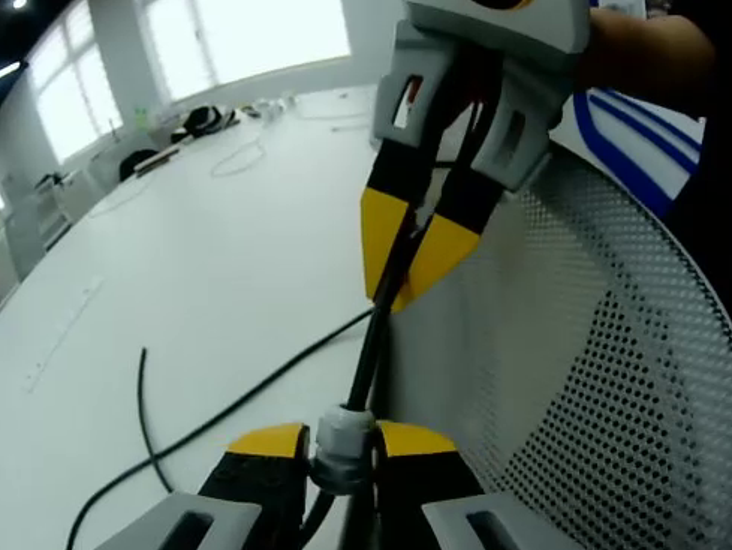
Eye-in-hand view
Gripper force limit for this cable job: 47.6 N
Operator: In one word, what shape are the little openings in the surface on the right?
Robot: round
Operator: Please identify which of the spot at x=122, y=210 and the gland at x=337, y=456 is nearest the camera. Tell me briefly.
Robot: The gland at x=337, y=456 sits closer.
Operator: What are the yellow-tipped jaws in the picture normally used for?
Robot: gripping and holding things
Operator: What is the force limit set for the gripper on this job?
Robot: 47.6 N
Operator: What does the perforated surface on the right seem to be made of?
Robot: metal mesh
